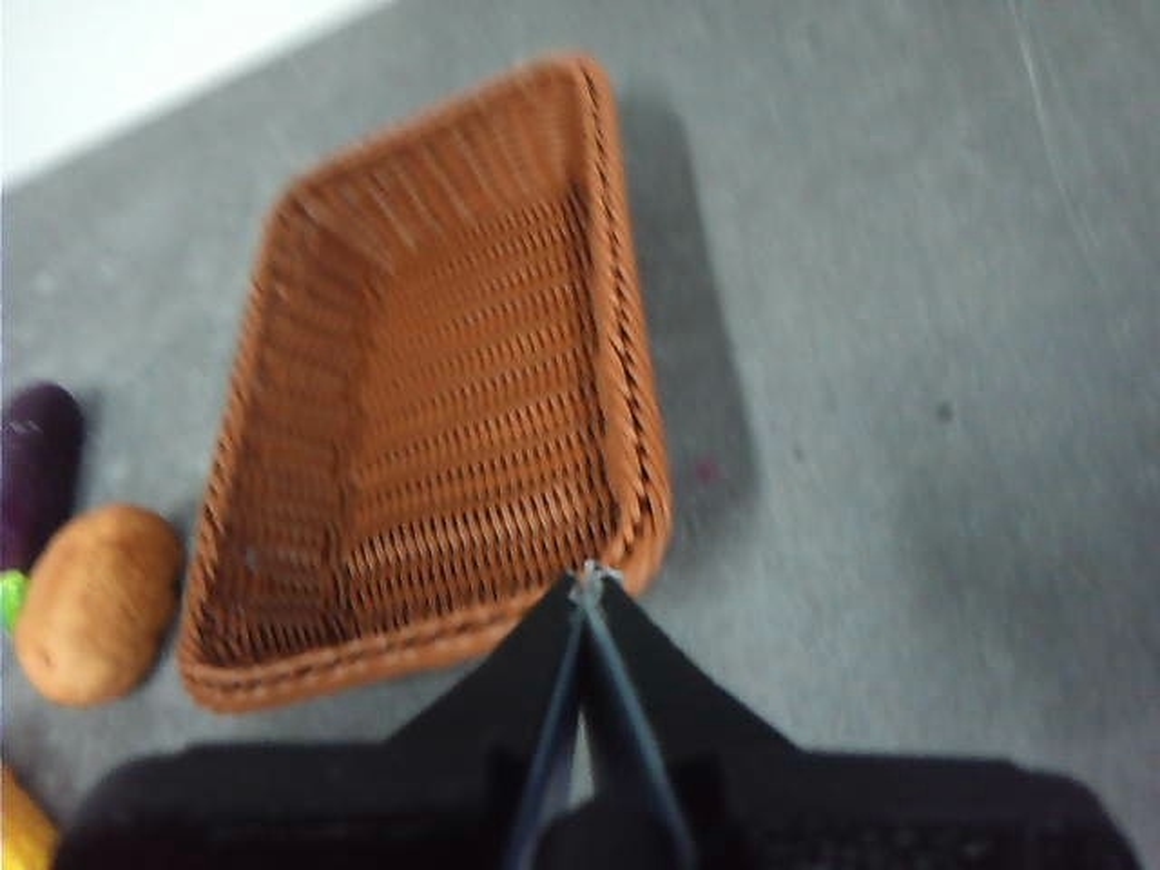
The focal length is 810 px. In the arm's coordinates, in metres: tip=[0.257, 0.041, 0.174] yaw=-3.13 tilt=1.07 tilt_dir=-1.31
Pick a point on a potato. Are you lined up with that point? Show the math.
Potato: at (100, 600)
Spot straight below the gripper: (798, 806)
Offset right in the image ≈ -0.278 m
Offset up in the image ≈ 0.094 m
Image right, in the arm's axes = (cos(yaw), sin(yaw)) = (cos(-3.13), sin(-3.13)) = (-1.000, -0.012)
Image up, in the arm's axes = (-sin(yaw), cos(yaw)) = (0.012, -1.000)
Move = offset right × image right + offset up × image up = -0.278 × (-1.000, -0.012) + 0.094 × (0.012, -1.000) = (0.279, -0.091) m
Target = tip + move = (0.257, 0.041) + (0.279, -0.091) = (0.536, -0.050) m
Distance to move = √(0.279² + (-0.091)²) = 0.293 m
Lined up (within 0.02 m)? 0.293 ≥ 0.02, so no
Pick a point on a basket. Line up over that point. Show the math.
Basket: at (435, 388)
Spot straight below the gripper: (798, 806)
Offset right in the image ≈ -0.142 m
Offset up in the image ≈ 0.193 m
Image right, in the arm's axes = (cos(yaw), sin(yaw)) = (cos(-3.13), sin(-3.13)) = (-1.000, -0.012)
Image up, in the arm's axes = (-sin(yaw), cos(yaw)) = (0.012, -1.000)
Move = offset right × image right + offset up × image up = -0.142 × (-1.000, -0.012) + 0.193 × (0.012, -1.000) = (0.144, -0.191) m
Target = tip + move = (0.257, 0.041) + (0.144, -0.191) = (0.401, -0.150) m
Distance to move = √(0.144² + (-0.191)²) = 0.239 m
Already lined up (within 0.02 m)? 0.239 ≥ 0.02, so no
